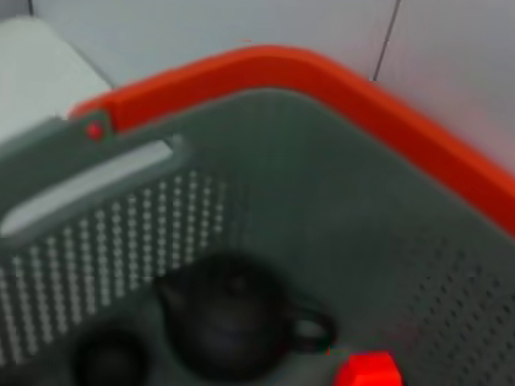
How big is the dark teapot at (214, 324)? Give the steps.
Physical size ≈ 7.5 cm
Endpoints: (170, 343), (287, 294)
Size in the image = √((287 - 170)² + (343 - 294)²) = 127 px
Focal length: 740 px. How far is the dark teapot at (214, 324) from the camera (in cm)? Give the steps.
Depth = focal length × physical size / size in the image = 740 × 7.5 / 127 = 43.7 cm
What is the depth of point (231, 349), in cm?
41.9
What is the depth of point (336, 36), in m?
0.402
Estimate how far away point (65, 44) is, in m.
0.688
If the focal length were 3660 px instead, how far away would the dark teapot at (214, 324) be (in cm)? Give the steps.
Depth = focal length × physical size / size in the image = 3660 × 7.5 / 127 = 216.1 cm
